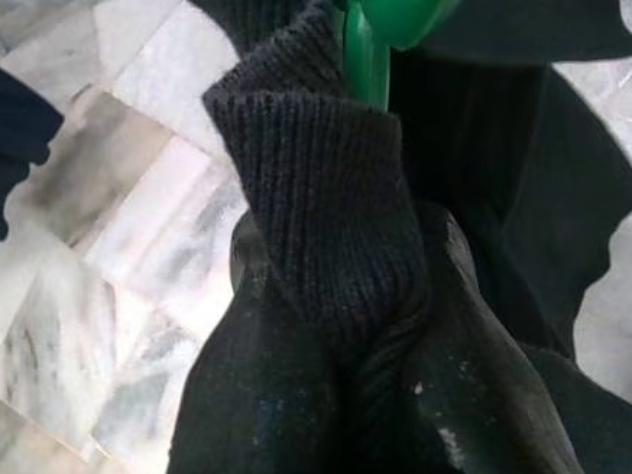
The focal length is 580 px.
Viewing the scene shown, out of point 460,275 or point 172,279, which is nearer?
point 460,275

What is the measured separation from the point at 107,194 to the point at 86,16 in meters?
0.41

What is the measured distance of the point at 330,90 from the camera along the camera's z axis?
62 mm

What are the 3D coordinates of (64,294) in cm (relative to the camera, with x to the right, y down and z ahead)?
(-46.1, 10.5, 106.0)

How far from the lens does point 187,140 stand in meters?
1.00

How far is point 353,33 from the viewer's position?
0.07 meters

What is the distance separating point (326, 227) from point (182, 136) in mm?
992

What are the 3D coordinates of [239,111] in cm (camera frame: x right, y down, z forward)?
(-0.8, -1.2, 5.7)

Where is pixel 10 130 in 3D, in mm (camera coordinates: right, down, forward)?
(-501, -174, 932)

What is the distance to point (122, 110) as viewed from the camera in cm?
108.2

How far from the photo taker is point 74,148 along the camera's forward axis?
1.12 meters

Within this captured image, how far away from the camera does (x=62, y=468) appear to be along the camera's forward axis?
988mm

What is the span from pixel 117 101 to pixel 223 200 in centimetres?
33.0

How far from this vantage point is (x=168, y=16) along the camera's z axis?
1074mm

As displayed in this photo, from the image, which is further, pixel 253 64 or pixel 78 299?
pixel 78 299

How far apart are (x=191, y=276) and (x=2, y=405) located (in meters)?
0.47

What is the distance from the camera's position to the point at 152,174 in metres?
1.02

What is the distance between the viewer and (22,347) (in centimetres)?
108.0

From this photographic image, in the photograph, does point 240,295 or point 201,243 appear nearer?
point 240,295

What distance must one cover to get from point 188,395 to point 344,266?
0.068ft
